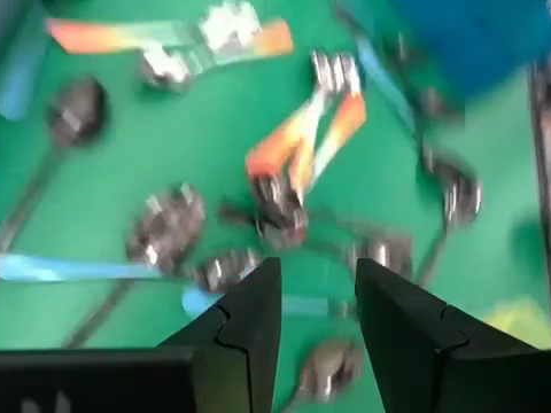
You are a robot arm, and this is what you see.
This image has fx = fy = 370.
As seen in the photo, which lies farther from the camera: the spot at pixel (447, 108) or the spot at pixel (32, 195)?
spot at pixel (447, 108)
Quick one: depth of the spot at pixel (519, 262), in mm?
386
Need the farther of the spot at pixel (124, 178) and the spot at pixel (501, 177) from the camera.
spot at pixel (501, 177)
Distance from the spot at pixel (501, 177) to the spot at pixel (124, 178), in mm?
401
